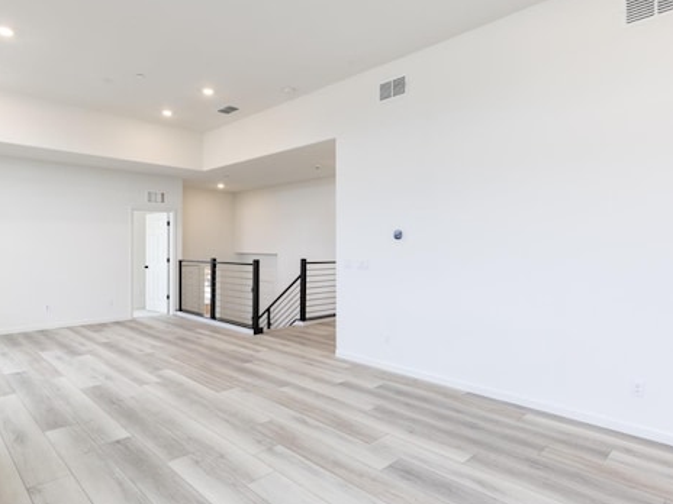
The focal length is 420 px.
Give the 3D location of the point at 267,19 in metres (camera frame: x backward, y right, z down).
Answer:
(-3.62, -0.63, -2.08)

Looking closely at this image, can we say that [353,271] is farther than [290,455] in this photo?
Yes

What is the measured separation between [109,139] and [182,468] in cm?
524

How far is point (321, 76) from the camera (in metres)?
4.86

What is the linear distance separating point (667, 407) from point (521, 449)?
109 centimetres

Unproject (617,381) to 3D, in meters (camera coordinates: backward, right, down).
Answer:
(-3.30, 2.05, 0.95)

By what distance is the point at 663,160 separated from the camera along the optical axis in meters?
3.10

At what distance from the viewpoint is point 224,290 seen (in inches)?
386

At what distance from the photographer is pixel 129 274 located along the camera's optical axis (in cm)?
716

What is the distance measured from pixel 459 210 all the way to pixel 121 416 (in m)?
3.44

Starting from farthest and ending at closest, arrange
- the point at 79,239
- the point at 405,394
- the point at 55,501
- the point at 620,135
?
the point at 79,239 > the point at 405,394 > the point at 620,135 > the point at 55,501

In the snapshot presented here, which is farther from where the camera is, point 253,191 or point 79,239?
point 253,191

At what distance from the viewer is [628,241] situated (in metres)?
3.23

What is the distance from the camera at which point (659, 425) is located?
313 centimetres

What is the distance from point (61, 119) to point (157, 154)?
4.75 ft

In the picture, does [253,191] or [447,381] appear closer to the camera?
[447,381]

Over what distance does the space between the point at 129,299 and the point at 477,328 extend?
235 inches

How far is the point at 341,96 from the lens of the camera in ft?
16.5

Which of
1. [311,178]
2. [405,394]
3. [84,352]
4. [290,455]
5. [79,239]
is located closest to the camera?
[290,455]

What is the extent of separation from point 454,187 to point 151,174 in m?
5.71

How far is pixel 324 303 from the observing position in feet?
26.3

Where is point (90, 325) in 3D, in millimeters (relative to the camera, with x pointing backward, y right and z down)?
(-6561, -4097, 1213)

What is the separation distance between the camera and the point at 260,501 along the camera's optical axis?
2179 millimetres
